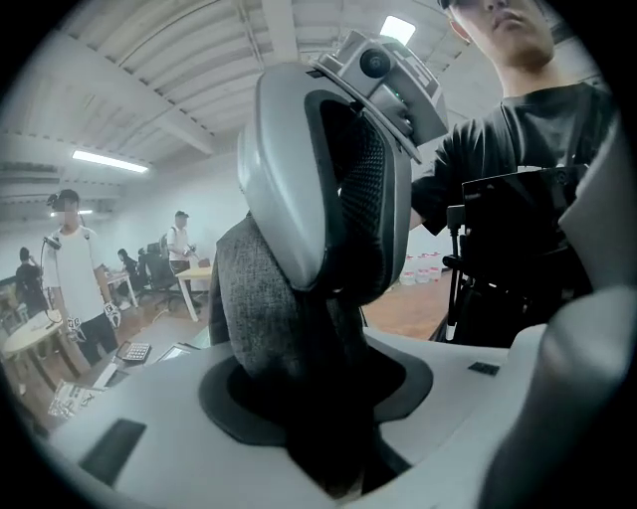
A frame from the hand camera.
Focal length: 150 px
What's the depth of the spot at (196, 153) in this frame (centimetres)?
Close to 209 cm.
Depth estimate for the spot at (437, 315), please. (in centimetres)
Depth: 157 cm.
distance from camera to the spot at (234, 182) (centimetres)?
The spot at (234, 182) sits about 227 cm away.
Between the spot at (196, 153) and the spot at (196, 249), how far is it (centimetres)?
Straight line: 183 cm.
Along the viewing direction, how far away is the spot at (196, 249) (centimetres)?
Estimated at 245 cm.
